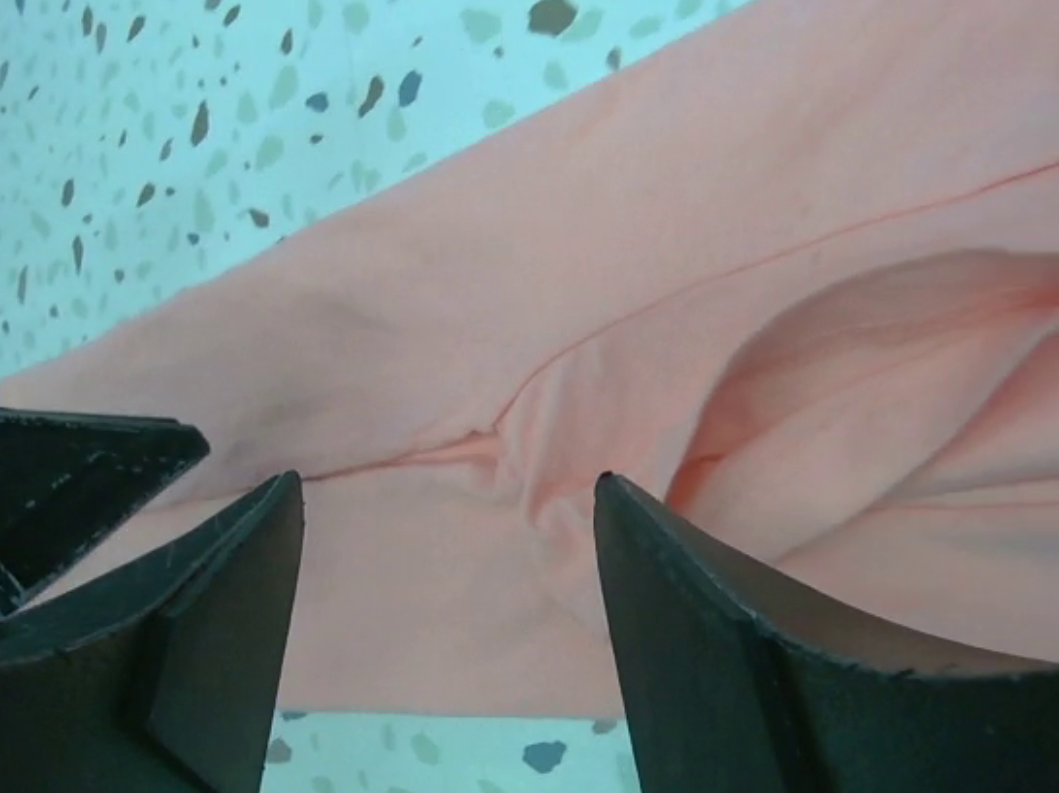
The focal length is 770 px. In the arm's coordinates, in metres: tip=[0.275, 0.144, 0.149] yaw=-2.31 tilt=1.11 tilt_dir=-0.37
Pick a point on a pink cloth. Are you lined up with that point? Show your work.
Pink cloth: pixel (751, 280)
Spot straight below the gripper: (679, 491)
Offset right in the image ≈ 0.025 m
Offset up in the image ≈ 0.068 m
Image right, in the arm's axes = (cos(yaw), sin(yaw)) = (cos(-2.31), sin(-2.31)) = (-0.674, -0.739)
Image up, in the arm's axes = (-sin(yaw), cos(yaw)) = (0.739, -0.674)
Move = offset right × image right + offset up × image up = 0.025 × (-0.674, -0.739) + 0.068 × (0.739, -0.674) = (0.033, -0.064) m
New position = tip + move = (0.275, 0.144) + (0.033, -0.064) = (0.308, 0.080) m
Length of the move = √(0.033² + (-0.064)²) = 0.072 m
Lined up (within 0.02 m)? 0.072 ≥ 0.02, so no
